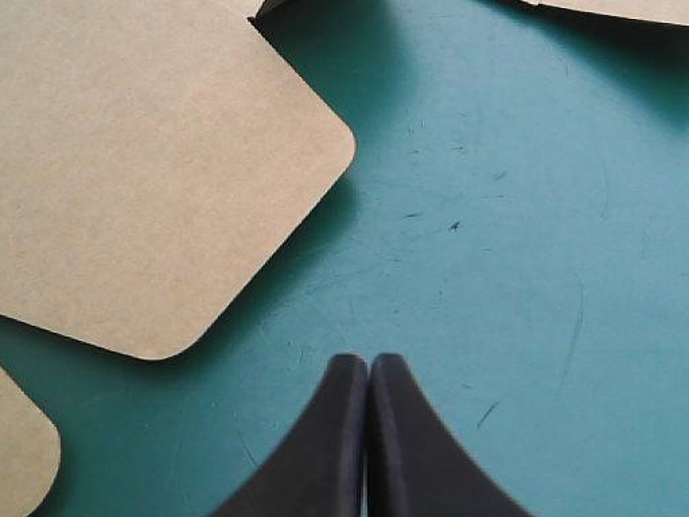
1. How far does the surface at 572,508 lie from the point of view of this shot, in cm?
About 22.3 cm.
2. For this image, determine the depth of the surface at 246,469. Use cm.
Its depth is about 23.5 cm.
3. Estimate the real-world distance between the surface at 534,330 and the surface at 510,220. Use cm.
About 4.9 cm.
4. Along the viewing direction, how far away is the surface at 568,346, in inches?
The camera is 9.8 in from the surface at 568,346.
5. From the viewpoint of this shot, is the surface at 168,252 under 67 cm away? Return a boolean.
true
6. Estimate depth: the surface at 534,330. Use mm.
The depth is 253 mm.
